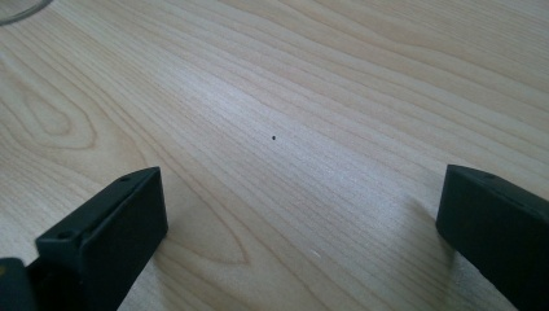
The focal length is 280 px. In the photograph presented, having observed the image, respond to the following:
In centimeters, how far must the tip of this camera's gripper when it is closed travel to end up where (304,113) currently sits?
2.7

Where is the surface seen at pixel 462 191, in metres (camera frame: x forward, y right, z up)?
(0.075, 0.051, -0.009)

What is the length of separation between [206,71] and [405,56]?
9.3 centimetres

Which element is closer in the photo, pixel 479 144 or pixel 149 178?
pixel 149 178

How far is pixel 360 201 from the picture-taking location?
3.94 inches

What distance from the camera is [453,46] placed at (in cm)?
13.4

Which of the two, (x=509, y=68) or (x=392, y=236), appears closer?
(x=392, y=236)

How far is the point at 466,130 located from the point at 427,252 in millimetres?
54

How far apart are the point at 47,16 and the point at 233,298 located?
16.7 centimetres

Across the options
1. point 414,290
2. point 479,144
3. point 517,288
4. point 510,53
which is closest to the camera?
point 517,288

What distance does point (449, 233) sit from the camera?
8.1cm

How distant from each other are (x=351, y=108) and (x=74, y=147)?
113 millimetres

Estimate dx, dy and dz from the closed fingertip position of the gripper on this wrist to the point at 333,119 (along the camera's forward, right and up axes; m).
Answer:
(0.003, 0.016, 0.023)

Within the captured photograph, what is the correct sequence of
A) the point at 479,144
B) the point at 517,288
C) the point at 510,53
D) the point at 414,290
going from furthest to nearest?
1. the point at 510,53
2. the point at 479,144
3. the point at 414,290
4. the point at 517,288

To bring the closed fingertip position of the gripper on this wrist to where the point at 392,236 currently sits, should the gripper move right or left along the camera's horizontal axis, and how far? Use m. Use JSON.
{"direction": "right", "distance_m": 0.031}

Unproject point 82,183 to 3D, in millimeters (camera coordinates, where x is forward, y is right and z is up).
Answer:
(103, -71, -10)

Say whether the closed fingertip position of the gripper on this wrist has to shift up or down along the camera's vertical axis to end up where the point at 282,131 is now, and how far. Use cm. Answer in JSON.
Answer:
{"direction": "up", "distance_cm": 1.8}

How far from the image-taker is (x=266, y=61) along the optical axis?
0.13 metres

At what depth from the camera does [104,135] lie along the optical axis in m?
0.11

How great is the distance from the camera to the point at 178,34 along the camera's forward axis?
0.454 feet

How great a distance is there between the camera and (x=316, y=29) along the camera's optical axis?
0.14 meters

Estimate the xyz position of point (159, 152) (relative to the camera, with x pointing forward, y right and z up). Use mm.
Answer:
(109, -44, 2)

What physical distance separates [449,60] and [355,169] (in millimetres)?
76

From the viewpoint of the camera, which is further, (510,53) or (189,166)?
(510,53)

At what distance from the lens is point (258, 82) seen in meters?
0.12

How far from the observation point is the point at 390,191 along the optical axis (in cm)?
10.2

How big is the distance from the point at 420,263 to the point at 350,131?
5.3cm
